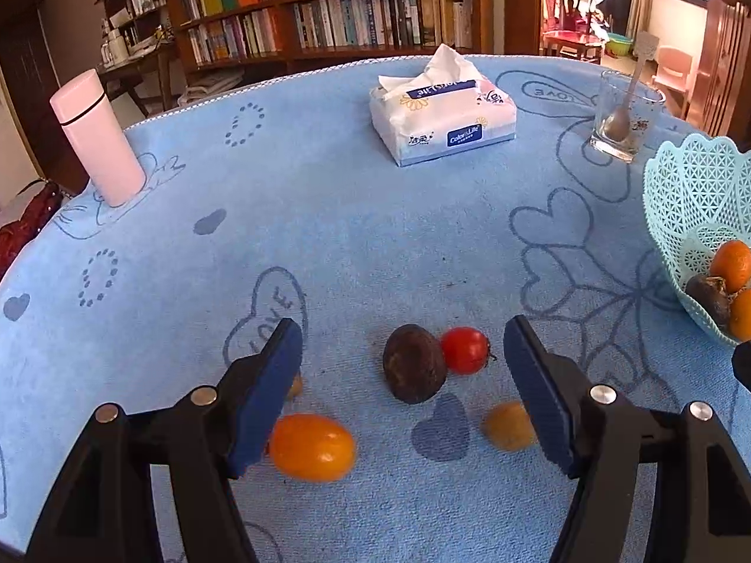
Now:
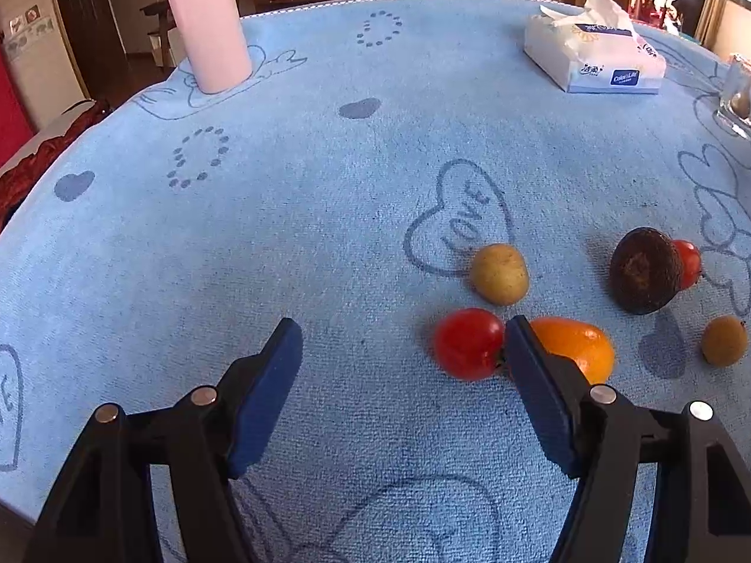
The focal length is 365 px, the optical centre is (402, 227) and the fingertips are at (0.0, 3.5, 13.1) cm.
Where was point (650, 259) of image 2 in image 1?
[407, 357]
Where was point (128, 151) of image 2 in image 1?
[51, 273]
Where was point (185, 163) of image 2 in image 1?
[89, 284]
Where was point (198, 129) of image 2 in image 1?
[99, 251]
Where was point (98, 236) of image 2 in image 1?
[37, 347]
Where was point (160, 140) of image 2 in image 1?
[74, 261]
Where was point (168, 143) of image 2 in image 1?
[79, 264]
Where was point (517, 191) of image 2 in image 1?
[318, 292]
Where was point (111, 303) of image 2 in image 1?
[52, 397]
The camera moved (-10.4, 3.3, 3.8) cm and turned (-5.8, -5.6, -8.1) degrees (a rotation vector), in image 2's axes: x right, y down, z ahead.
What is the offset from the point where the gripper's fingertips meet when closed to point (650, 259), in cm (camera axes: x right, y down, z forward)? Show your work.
Same point in image 1: (407, 357)
Lens distortion: too large to triangulate
Depth ≈ 13.9 cm
Right of the camera ≈ 11.4 cm
Down from the camera ≈ 1.4 cm
From the fingertips = (right, down, depth) − fingertips = (11.4, 1.4, 13.9) − (0.0, 3.5, 13.1) = (11.4, -2.1, 0.8) cm
Is that point where the fingertips would close? no
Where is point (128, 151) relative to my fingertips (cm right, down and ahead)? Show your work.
Same point in image 1: (51, 273)
Lens distortion: too large to triangulate
Depth ≈ 22.3 cm
Right of the camera ≈ -21.6 cm
Down from the camera ≈ -6.0 cm
From the fingertips = (right, down, depth) − fingertips = (-21.6, -6.0, 22.3) − (0.0, 3.5, 13.1) = (-21.6, -9.5, 9.2) cm
Is that point where the fingertips would close? no
